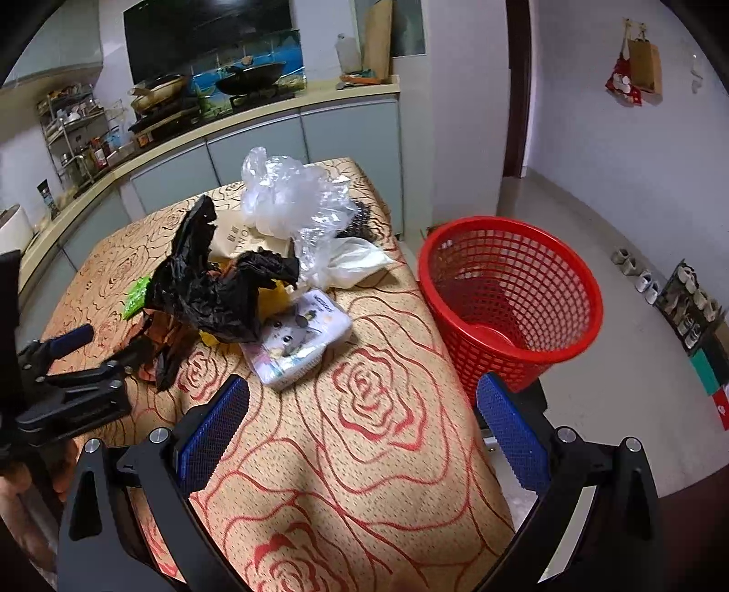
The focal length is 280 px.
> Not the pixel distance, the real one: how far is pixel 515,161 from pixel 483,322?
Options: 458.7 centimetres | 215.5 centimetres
215.5 centimetres
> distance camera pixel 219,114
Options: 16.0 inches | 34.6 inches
34.6 inches
